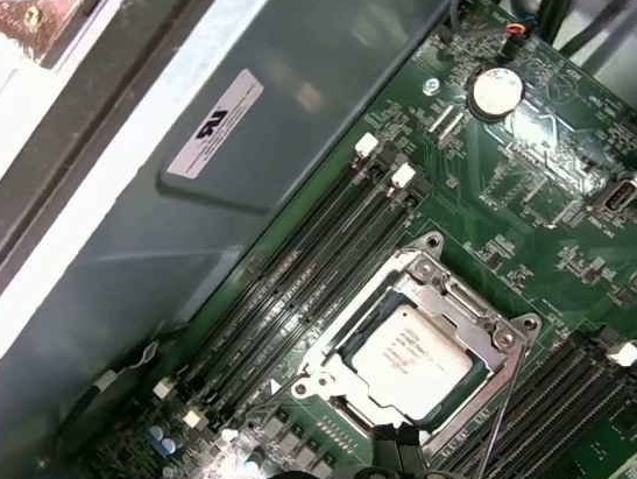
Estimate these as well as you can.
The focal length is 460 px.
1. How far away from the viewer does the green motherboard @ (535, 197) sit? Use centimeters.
about 21 cm
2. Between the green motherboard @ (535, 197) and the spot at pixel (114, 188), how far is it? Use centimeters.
about 18 cm
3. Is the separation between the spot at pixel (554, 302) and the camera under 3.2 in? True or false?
false
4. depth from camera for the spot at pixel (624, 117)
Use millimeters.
about 201 mm
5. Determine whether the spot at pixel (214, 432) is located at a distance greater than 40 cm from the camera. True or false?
false
